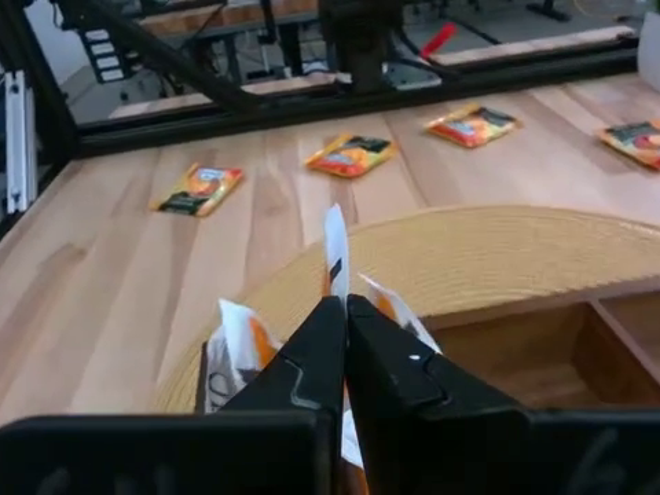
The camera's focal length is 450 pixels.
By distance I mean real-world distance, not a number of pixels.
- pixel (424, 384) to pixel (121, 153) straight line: 53.5 cm
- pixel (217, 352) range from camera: 14.4 cm
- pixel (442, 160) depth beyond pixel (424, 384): 34.3 cm
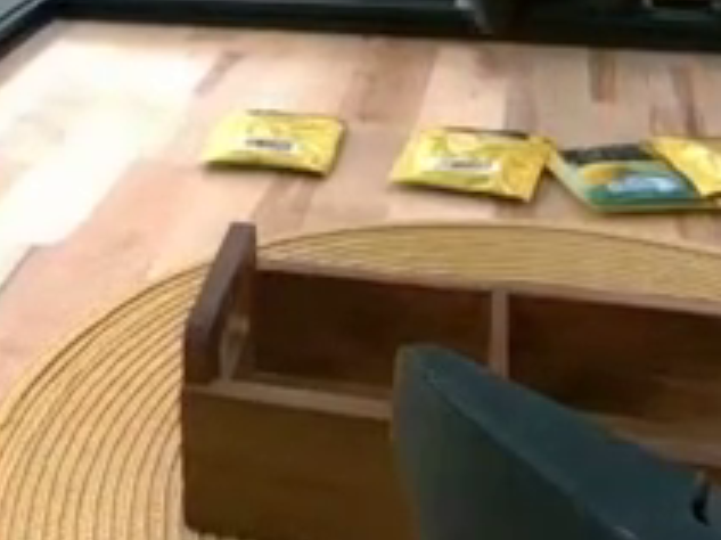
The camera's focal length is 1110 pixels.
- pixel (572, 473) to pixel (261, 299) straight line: 27.9 cm
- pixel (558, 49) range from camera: 69.0 cm
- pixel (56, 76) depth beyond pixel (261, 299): 27.8 cm
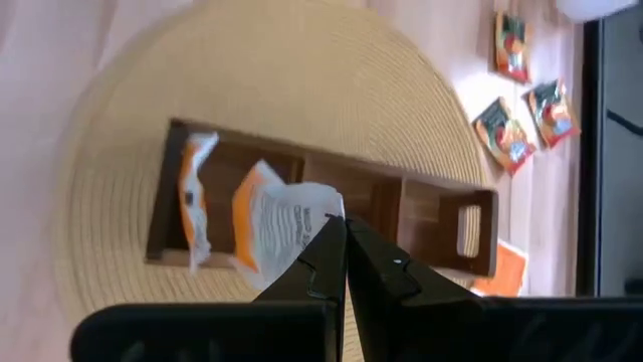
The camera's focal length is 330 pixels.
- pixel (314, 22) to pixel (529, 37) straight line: 30.1 cm
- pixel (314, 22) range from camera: 27.5 cm
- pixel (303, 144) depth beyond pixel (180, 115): 3.8 cm
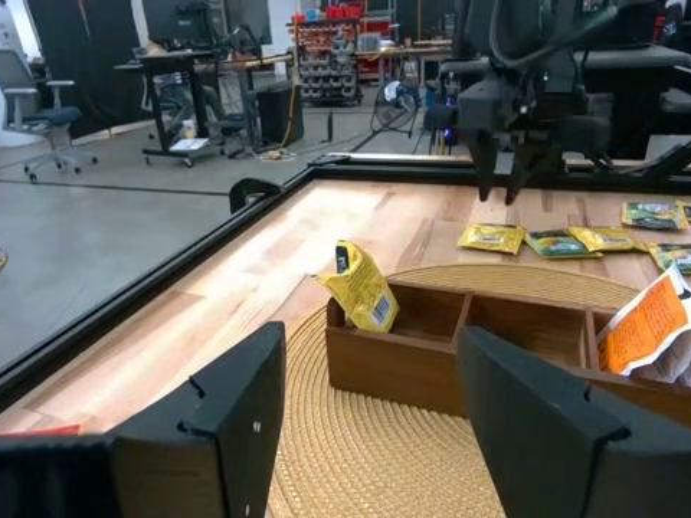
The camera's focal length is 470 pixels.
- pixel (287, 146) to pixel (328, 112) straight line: 78.3 cm
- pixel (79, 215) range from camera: 312.5 cm
